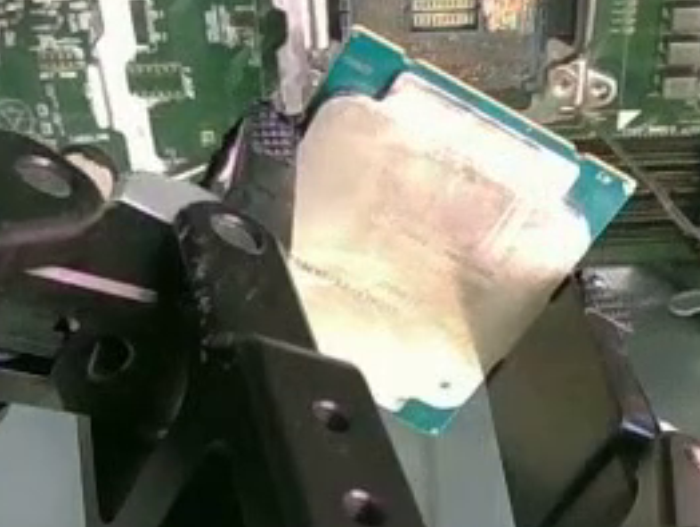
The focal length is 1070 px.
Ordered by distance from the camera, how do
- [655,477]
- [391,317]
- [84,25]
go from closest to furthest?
1. [655,477]
2. [391,317]
3. [84,25]

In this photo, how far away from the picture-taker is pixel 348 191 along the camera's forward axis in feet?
0.466

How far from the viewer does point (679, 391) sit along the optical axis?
1.011 feet

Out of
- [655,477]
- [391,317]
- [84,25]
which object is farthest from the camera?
[84,25]

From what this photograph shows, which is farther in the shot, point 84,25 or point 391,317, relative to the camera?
point 84,25

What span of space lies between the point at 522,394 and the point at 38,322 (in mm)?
71

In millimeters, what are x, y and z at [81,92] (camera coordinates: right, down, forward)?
(-81, -51, 322)

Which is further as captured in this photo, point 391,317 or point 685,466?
point 391,317

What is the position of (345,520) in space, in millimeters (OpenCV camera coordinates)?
(0, 18, 76)

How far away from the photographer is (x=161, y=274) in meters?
0.111

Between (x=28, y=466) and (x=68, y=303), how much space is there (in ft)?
0.662

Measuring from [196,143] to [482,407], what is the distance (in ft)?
0.392

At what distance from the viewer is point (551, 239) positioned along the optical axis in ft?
0.477

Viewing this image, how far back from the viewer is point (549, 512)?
0.419 feet

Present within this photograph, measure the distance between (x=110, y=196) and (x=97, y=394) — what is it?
2.3 cm

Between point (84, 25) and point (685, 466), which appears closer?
point (685, 466)

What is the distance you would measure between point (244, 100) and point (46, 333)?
8.92 inches

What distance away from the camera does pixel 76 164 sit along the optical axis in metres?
0.110

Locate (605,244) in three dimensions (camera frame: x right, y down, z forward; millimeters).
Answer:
(82, -6, 344)

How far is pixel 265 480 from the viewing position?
3.10 inches

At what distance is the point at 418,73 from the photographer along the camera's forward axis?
0.449 feet

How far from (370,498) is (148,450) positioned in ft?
0.118

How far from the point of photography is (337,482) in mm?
79
